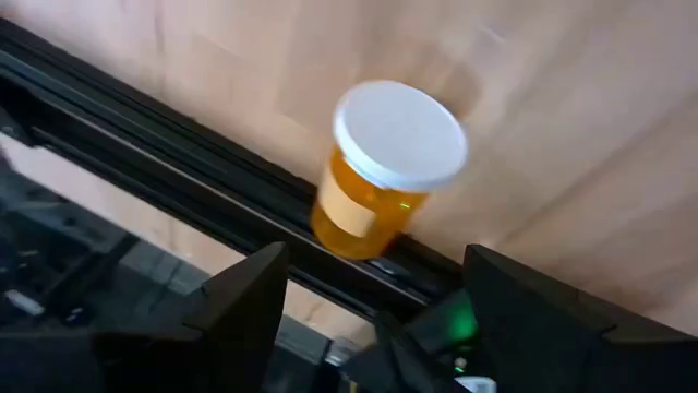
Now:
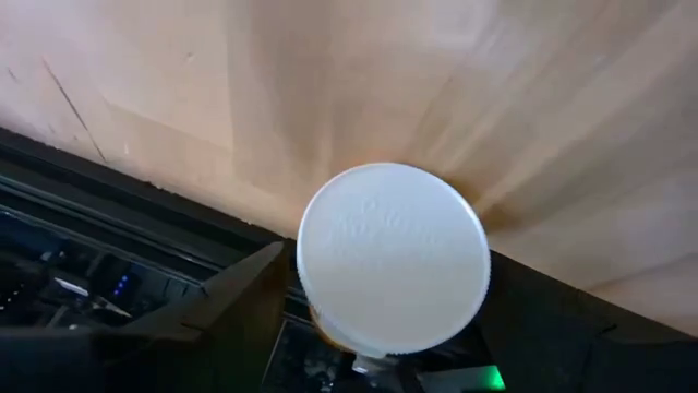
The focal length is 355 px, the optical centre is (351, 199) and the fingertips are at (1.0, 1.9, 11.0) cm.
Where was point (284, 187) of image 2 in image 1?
[312, 116]
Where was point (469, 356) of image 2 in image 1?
[440, 298]
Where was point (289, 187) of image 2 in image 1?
[316, 116]
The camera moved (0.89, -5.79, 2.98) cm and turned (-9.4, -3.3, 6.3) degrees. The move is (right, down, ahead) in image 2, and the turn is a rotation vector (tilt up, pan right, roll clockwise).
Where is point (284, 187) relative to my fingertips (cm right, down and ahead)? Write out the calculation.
Same point in image 1: (312, 116)
Lens distortion: small
Corrected for the turn = (312, 116) rotated by (9.4, 3.3, -6.3) degrees = (318, 56)
Shift in y = 56 - 187 = -131 px
Pixels from centre = 56 - 199 = -143 px
Depth = (focal length · move down - pixels from centre · move ahead) / shift = (355 · (-5.79) - (-143) · 2.98) / (-131) = (-2055.45 - (-426.14)) / (-131) = -1629.31 / (-131) = 12.4 cm
Right of the camera = (x - centre x) · depth / focal length = (284 - 351) · 12.4 / 355 = -2.3 cm
Down from the camera = (y - centre y) · depth / focal length = (187 - 199) · 12.4 / 355 = -0.4 cm
Offset = (right, down, depth) - fingertips = (-2.3, -0.4, 12.4) - (1.0, 1.9, 11.0) = (-3.3, -2.3, 1.4) cm
Would the fingertips close on that exact spot? no
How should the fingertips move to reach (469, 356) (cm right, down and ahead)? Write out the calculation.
Same point in image 1: (440, 298)
Lens distortion: small
Corrected for the turn = (440, 298) rotated by (9.4, 3.3, -6.3) degrees = (466, 227)
Shift in y = 227 - 356 = -129 px
Pixels from centre = 227 - 199 = 28 px
Depth = (focal length · move down - pixels from centre · move ahead) / shift = (355 · (-5.79) - 28 · 2.98) / (-129) = (-2055.45 - 83.44) / (-129) = -2138.89 / (-129) = 16.6 cm
Right of the camera = (x - centre x) · depth / focal length = (469 - 351) · 16.6 / 355 = 5.5 cm
Down from the camera = (y - centre y) · depth / focal length = (356 - 199) · 16.6 / 355 = 7.3 cm
Offset = (right, down, depth) - fingertips = (5.5, 7.3, 16.6) - (1.0, 1.9, 11.0) = (4.5, 5.4, 5.6) cm
Would the fingertips close on that exact spot? no
